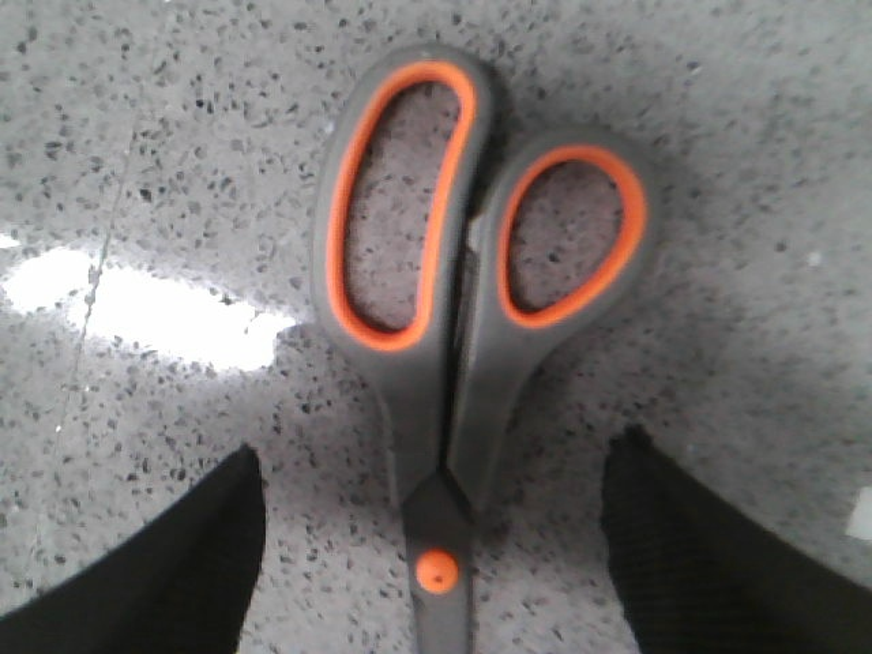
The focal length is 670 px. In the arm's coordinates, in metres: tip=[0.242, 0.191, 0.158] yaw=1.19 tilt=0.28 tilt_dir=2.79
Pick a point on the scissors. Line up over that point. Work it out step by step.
Scissors: pixel (409, 395)
Going straight down, the gripper lands at: (444, 432)
Gap right in the picture ≈ -0.009 m
Gap up in the picture ≈ 0.008 m
Picture right, in the arm's axes = (cos(yaw), sin(yaw)) = (cos(1.19), sin(1.19)) = (0.372, 0.928)
Picture up, in the arm's axes = (-sin(yaw), cos(yaw)) = (-0.928, 0.372)
Move = gap right * picture right + gap up * picture up = -0.009 * (0.372, 0.928) + 0.008 * (-0.928, 0.372) = (-0.011, -0.005) m
Goal = tip + move = (0.242, 0.191) + (-0.011, -0.005) = (0.231, 0.186) m
Length of the move = sqrt((-0.011)^2 + (-0.005)^2) = 0.012 m
Lined up already (within 0.02 m)? 0.012 < 0.02, so yes
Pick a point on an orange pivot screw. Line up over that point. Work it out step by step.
Orange pivot screw: pixel (436, 571)
Going straight down, the gripper lands at: (444, 432)
Gap right in the picture ≈ -0.003 m
Gap up in the picture ≈ -0.035 m
Picture right, in the arm's axes = (cos(yaw), sin(yaw)) = (cos(1.19), sin(1.19)) = (0.372, 0.928)
Picture up, in the arm's axes = (-sin(yaw), cos(yaw)) = (-0.928, 0.372)
Move = gap right * picture right + gap up * picture up = -0.003 * (0.372, 0.928) + (-0.035) * (-0.928, 0.372) = (0.031, -0.016) m
Goal = tip + move = (0.242, 0.191) + (0.031, -0.016) = (0.273, 0.175) m
Length of the move = sqrt(0.031^2 + (-0.016)^2) = 0.035 m
Lined up already (within 0.02 m)? 0.035 >= 0.02, so no
